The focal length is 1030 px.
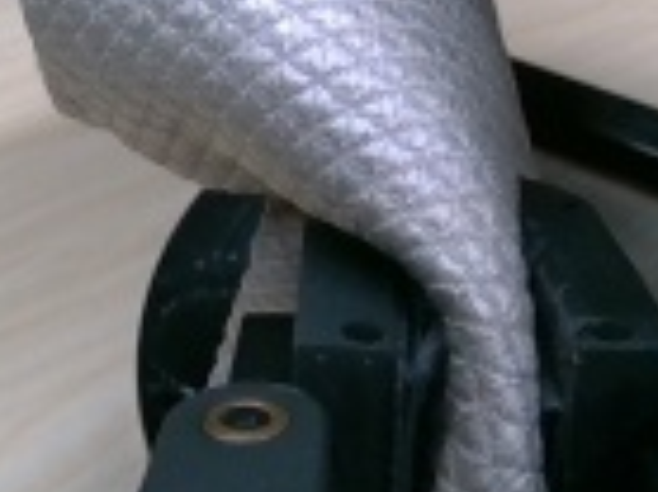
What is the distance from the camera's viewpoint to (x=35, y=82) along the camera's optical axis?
1.331 ft

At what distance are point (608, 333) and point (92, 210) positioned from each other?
290 millimetres

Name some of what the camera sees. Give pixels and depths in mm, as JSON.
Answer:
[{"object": "white quilted cloth", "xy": [300, 120], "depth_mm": 90}]

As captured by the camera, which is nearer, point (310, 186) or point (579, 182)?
point (310, 186)

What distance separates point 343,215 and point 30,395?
225 millimetres

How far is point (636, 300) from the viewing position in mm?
85

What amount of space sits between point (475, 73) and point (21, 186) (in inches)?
11.28

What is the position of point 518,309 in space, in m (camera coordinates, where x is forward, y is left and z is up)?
(0.088, -0.016, -0.005)

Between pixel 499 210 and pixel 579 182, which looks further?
pixel 579 182

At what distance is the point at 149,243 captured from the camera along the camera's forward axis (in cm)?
33.9

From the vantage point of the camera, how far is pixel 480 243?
0.289ft

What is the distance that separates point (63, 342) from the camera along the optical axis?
0.308 metres

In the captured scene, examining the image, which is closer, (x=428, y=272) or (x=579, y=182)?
(x=428, y=272)

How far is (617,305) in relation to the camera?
8.4 cm

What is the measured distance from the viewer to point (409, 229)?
8.8 cm

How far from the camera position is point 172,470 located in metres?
0.067

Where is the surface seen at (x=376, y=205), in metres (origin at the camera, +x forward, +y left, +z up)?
(0.089, -0.004, 0.004)

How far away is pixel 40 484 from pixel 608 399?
0.223 meters
